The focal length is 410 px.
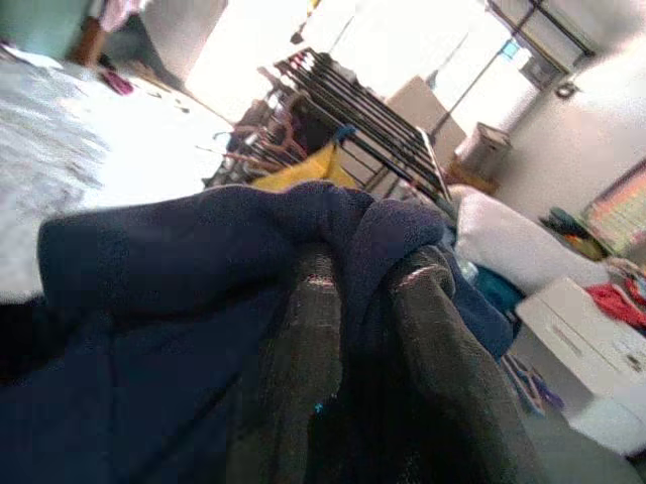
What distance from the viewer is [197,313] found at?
107 millimetres

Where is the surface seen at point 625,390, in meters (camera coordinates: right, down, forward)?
(0.850, 0.422, 1.156)

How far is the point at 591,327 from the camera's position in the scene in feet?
4.261

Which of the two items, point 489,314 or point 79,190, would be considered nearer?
point 489,314

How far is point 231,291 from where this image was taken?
10.5 cm

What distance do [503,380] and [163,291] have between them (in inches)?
3.21

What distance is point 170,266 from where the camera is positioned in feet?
0.338

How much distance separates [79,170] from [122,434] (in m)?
1.609

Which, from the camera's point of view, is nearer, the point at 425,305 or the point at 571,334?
the point at 425,305

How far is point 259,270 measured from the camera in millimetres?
100

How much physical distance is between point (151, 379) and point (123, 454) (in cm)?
1.8

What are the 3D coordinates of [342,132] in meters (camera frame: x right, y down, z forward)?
(0.038, -0.238, 0.893)

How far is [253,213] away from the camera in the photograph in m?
0.102

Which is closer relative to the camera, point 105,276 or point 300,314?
point 300,314

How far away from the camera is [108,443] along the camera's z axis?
4.02 inches

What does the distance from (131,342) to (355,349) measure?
2.69 inches

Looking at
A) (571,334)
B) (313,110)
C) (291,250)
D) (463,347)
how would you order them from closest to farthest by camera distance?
(463,347)
(291,250)
(313,110)
(571,334)

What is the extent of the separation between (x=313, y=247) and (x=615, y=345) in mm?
1469

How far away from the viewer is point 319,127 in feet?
3.145

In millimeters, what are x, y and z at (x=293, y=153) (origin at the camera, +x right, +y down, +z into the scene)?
(-74, -206, 960)

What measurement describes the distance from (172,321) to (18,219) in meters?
1.293

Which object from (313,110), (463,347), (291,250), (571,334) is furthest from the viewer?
(571,334)

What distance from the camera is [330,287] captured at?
6.8 centimetres
